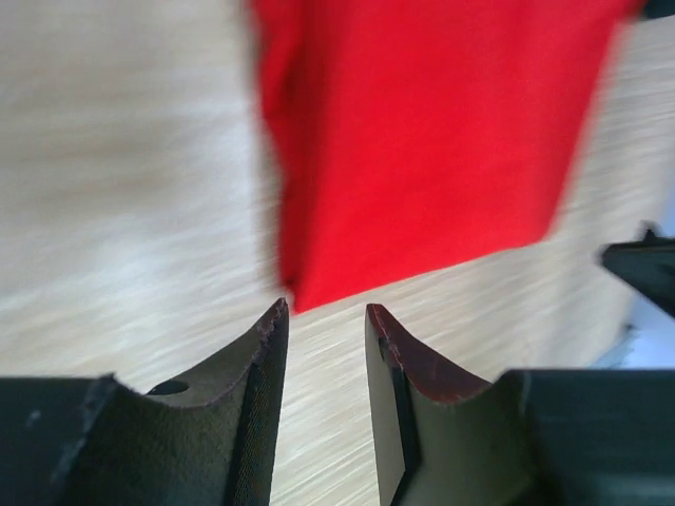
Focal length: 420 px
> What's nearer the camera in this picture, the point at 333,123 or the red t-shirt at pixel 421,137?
point at 333,123
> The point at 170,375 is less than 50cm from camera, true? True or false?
True.
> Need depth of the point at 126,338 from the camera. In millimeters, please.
202
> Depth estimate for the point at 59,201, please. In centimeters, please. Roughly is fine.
16
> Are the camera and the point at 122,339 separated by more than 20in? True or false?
False.
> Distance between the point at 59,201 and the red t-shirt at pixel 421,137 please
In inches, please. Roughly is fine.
7
